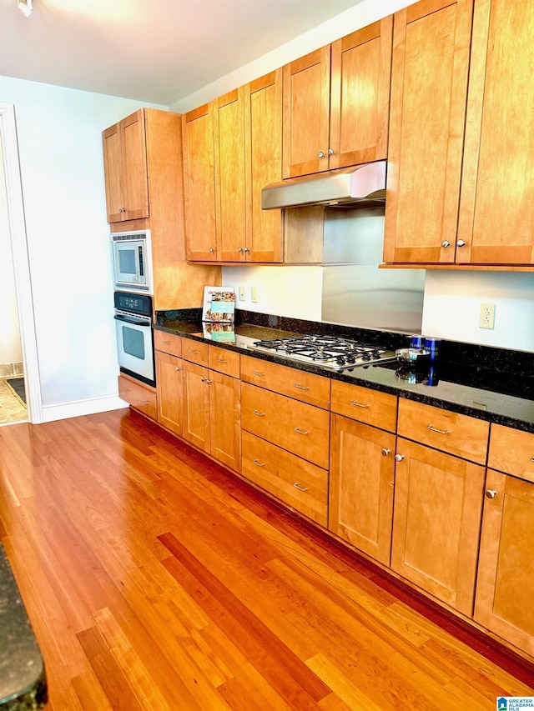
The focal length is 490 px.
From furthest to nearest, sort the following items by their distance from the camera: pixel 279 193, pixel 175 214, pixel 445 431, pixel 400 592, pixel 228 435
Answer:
pixel 175 214, pixel 228 435, pixel 279 193, pixel 400 592, pixel 445 431

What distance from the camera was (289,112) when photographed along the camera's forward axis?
8.64 ft

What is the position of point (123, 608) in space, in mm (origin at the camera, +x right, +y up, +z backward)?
(-583, -1028, -1993)

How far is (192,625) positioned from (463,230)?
1.85 m

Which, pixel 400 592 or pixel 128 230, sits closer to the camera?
pixel 400 592

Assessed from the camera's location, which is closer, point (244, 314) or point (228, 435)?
point (228, 435)

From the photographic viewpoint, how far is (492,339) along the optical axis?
2.15 meters

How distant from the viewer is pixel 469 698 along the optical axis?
1584mm

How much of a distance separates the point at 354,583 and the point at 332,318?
1510mm

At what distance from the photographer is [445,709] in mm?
1545

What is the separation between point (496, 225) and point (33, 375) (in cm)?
365

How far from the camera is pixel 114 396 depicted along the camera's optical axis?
14.8 feet

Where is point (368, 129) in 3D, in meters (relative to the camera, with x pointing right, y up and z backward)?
(0.46, 1.02, -2.22)

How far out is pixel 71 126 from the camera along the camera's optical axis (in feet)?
13.1

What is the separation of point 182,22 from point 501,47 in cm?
182

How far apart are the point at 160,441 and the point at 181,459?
0.39 m

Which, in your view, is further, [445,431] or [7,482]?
[7,482]

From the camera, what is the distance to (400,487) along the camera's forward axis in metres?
1.96

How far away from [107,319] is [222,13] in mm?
2597

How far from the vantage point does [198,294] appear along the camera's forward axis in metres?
3.95

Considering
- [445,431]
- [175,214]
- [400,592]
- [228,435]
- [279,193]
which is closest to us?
[445,431]

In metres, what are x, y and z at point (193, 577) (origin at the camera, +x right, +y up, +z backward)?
(-0.33, -0.99, -2.18)

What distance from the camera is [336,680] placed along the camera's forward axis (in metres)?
1.66
